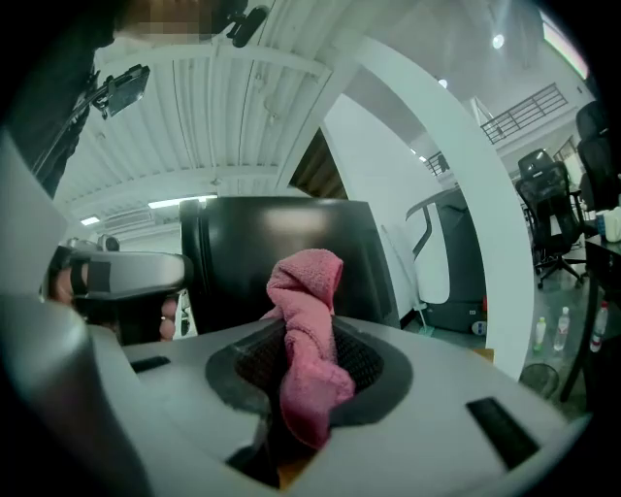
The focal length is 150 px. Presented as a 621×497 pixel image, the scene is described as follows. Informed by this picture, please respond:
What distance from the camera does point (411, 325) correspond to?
1102 mm

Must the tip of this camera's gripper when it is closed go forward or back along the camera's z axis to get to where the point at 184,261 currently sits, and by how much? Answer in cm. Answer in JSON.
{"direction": "back", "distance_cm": 2.0}

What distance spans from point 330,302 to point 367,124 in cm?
283.5

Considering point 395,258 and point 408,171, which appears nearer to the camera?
point 395,258

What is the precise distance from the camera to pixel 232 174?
2032 millimetres

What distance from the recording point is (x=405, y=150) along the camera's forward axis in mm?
2324

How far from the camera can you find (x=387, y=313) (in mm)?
288

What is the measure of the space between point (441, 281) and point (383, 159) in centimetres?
168.3

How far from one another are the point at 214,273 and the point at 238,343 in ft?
0.459

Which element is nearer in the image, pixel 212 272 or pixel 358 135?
pixel 212 272

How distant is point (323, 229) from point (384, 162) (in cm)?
206.1

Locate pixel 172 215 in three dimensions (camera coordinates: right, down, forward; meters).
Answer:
(-3.125, -0.670, 2.647)

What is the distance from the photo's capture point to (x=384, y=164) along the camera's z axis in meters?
1.684

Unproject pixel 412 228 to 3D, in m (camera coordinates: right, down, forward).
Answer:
(0.891, -0.139, 1.087)

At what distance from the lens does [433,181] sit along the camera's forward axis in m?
2.713

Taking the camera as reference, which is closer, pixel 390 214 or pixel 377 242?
pixel 377 242

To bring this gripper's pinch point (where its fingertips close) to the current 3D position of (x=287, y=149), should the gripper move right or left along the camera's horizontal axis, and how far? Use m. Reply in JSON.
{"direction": "left", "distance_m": 0.271}

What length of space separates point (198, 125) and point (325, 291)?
2.215m

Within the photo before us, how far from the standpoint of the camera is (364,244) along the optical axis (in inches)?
12.01

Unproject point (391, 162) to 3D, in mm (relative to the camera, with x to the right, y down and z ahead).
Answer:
(1221, -1202, 1808)

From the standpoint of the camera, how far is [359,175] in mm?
1355

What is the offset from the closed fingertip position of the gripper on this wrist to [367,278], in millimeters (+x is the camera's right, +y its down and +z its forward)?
(129, 15, 178)

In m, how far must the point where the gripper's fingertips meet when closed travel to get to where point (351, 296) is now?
0.179

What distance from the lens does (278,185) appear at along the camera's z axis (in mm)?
2575

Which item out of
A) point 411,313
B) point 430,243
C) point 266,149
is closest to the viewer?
point 430,243

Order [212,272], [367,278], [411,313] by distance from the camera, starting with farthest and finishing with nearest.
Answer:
[411,313] > [367,278] > [212,272]

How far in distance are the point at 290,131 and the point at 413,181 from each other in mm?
2073
